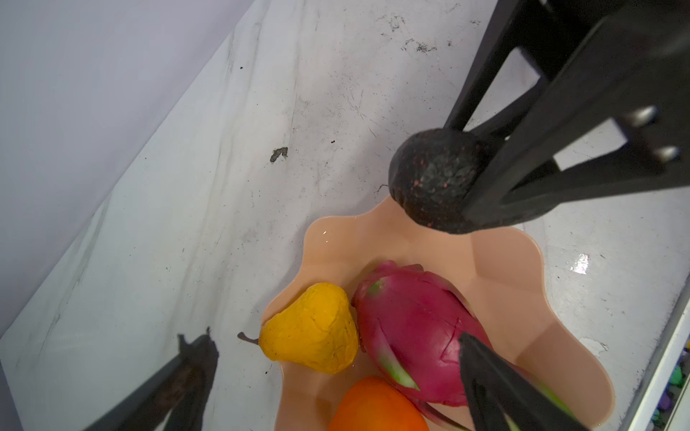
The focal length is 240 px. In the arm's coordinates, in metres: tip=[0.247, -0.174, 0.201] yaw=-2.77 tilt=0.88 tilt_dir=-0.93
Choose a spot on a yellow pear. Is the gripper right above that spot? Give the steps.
Yellow pear: pixel (313, 336)
Spot straight below the gripper: (377, 333)
Offset right in the image ≈ -0.051 m
Offset up in the image ≈ -0.002 m
Image right, in the arm's axes = (cos(yaw), sin(yaw)) = (cos(-2.77), sin(-2.77)) = (-0.932, -0.363)
Image up, in the arm's axes = (-sin(yaw), cos(yaw)) = (0.363, -0.932)
Move = offset right × image right + offset up × image up = -0.051 × (-0.932, -0.363) + (-0.002) × (0.363, -0.932) = (0.047, 0.020) m
Goal = tip + move = (0.247, -0.174) + (0.047, 0.020) = (0.294, -0.154) m
Distance to move = √(0.047² + 0.020²) = 0.051 m
Lined up (within 0.02 m)? 0.051 ≥ 0.02, so no
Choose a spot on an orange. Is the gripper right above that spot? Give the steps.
Orange: pixel (376, 407)
Spot straight below the gripper: (377, 333)
Offset right in the image ≈ -0.005 m
Offset up in the image ≈ -0.045 m
Image right, in the arm's axes = (cos(yaw), sin(yaw)) = (cos(-2.77), sin(-2.77)) = (-0.932, -0.363)
Image up, in the arm's axes = (-sin(yaw), cos(yaw)) = (0.363, -0.932)
Move = offset right × image right + offset up × image up = -0.005 × (-0.932, -0.363) + (-0.045) × (0.363, -0.932) = (-0.012, 0.044) m
Goal = tip + move = (0.247, -0.174) + (-0.012, 0.044) = (0.235, -0.130) m
Distance to move = √((-0.012)² + 0.044²) = 0.046 m
Lined up (within 0.02 m)? 0.046 ≥ 0.02, so no
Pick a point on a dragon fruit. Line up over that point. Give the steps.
Dragon fruit: pixel (410, 320)
Spot straight below the gripper: (377, 333)
Offset right in the image ≈ 0.026 m
Offset up in the image ≈ 0.008 m
Image right, in the arm's axes = (cos(yaw), sin(yaw)) = (cos(-2.77), sin(-2.77)) = (-0.932, -0.363)
Image up, in the arm's axes = (-sin(yaw), cos(yaw)) = (0.363, -0.932)
Move = offset right × image right + offset up × image up = 0.026 × (-0.932, -0.363) + 0.008 × (0.363, -0.932) = (-0.021, -0.017) m
Goal = tip + move = (0.247, -0.174) + (-0.021, -0.017) = (0.226, -0.191) m
Distance to move = √((-0.021)² + (-0.017)²) = 0.027 m
Lined up to begin with (within 0.02 m)? 0.027 ≥ 0.02, so no
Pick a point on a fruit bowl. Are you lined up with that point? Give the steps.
Fruit bowl: pixel (523, 261)
Spot straight below the gripper: (377, 333)
Offset right in the image ≈ 0.114 m
Offset up in the image ≈ 0.048 m
Image right, in the arm's axes = (cos(yaw), sin(yaw)) = (cos(-2.77), sin(-2.77)) = (-0.932, -0.363)
Image up, in the arm's axes = (-sin(yaw), cos(yaw)) = (0.363, -0.932)
Move = offset right × image right + offset up × image up = 0.114 × (-0.932, -0.363) + 0.048 × (0.363, -0.932) = (-0.089, -0.086) m
Goal = tip + move = (0.247, -0.174) + (-0.089, -0.086) = (0.158, -0.260) m
Distance to move = √((-0.089)² + (-0.086)²) = 0.124 m
Lined up (within 0.02 m)? 0.124 ≥ 0.02, so no
